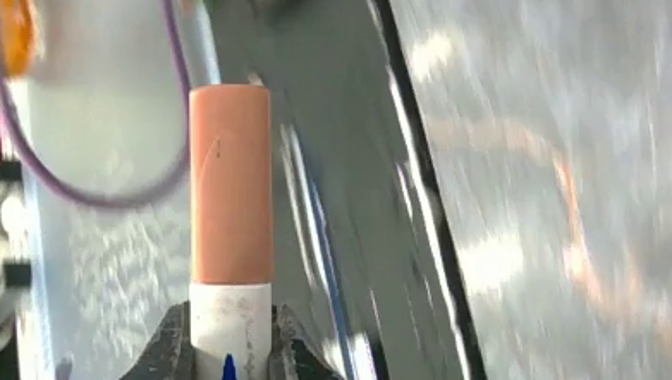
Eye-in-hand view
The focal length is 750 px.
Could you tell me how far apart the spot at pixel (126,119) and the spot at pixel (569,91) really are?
roughly 34.1 centimeters
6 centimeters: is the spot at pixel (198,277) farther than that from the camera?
yes
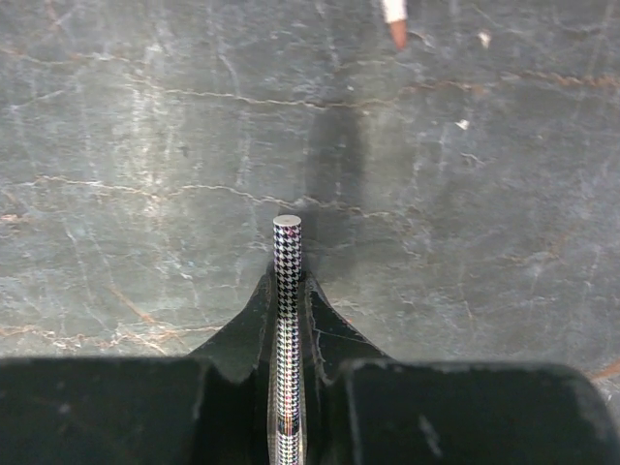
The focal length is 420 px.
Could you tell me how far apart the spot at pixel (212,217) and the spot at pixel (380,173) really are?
roughly 5.7 centimeters
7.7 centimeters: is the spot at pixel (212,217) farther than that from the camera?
yes
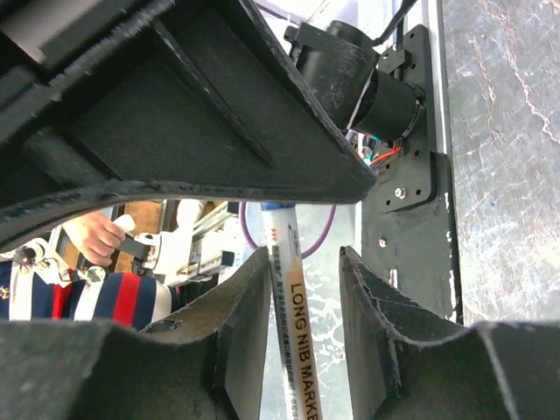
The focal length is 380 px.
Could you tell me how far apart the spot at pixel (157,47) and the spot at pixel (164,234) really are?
roughly 93.5 centimeters
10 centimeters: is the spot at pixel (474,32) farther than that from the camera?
yes
